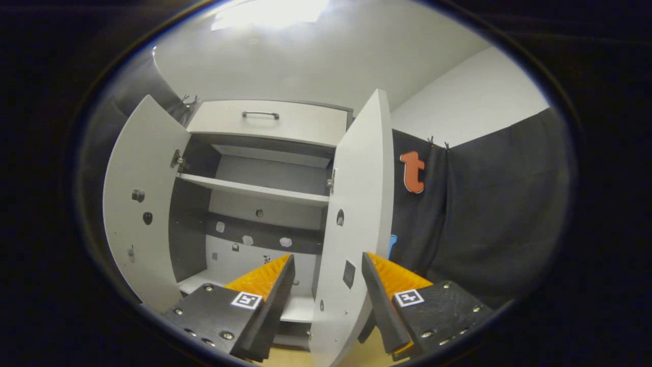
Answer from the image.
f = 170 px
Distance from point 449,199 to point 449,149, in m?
It's about 0.380 m.

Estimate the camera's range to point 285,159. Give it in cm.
I'd say 61.8 cm.

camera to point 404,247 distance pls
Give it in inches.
Somewhere near 28.2 in.

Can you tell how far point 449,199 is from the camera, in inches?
Estimated at 28.9 in.

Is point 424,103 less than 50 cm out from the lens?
No

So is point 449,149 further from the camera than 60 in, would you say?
No

